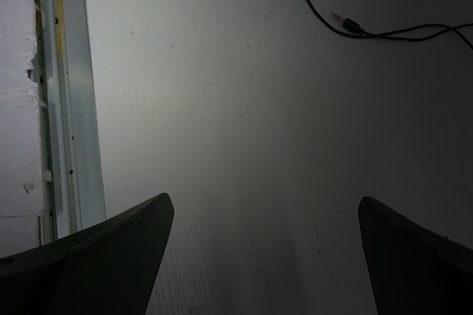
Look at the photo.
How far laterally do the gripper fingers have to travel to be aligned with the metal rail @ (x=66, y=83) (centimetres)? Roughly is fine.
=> left: 17 cm
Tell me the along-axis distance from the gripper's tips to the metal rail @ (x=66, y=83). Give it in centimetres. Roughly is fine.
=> about 15 cm
